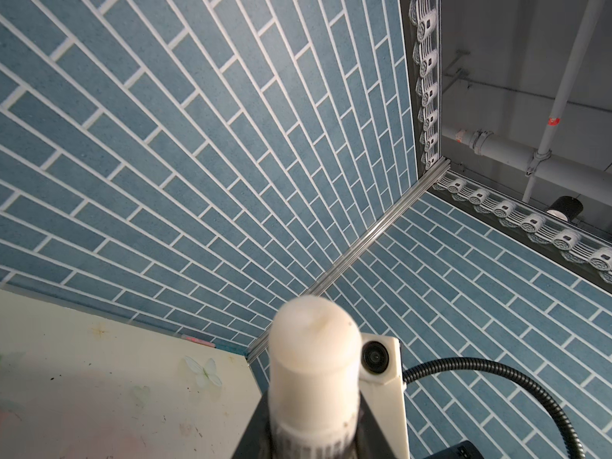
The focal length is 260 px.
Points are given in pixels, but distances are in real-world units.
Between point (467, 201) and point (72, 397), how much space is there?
3.363 ft

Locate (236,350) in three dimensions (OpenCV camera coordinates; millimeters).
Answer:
(-230, 375, 822)

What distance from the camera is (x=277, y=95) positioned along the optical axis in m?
0.509

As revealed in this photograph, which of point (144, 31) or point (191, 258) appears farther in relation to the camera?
point (191, 258)

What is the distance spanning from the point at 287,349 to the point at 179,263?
1.928 feet

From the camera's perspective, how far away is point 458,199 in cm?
84.6

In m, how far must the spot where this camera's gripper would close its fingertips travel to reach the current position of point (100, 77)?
0.474

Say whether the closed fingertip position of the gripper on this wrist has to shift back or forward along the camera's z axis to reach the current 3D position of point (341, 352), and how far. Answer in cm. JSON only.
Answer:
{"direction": "back", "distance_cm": 3.1}

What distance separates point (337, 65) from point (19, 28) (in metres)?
0.459

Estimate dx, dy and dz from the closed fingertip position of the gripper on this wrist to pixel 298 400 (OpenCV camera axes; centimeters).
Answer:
(-0.2, -2.1, -3.2)

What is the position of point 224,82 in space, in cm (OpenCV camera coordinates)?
(-13.7, -22.9, 45.4)

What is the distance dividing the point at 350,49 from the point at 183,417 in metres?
0.750

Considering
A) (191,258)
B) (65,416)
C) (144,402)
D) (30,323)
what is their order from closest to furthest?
(65,416)
(30,323)
(144,402)
(191,258)

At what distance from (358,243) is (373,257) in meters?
0.069

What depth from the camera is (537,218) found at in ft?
2.348

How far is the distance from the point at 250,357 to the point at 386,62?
34.59 inches

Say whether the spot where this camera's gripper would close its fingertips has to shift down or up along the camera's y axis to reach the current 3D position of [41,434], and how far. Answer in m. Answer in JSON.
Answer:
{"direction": "down", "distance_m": 0.175}

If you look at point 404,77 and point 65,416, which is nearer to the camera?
point 65,416

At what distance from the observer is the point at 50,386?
0.346 metres

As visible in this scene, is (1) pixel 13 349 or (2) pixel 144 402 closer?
(1) pixel 13 349

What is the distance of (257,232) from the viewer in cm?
64.7

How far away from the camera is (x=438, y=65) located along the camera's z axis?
26.78 inches

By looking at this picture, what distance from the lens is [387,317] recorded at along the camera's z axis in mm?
754

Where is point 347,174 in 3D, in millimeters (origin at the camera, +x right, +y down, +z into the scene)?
(113, -136, 712)

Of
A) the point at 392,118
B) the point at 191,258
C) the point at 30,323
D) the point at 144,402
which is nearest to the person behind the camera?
the point at 30,323

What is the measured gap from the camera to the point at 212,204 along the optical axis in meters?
0.547

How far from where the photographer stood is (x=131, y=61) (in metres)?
0.384
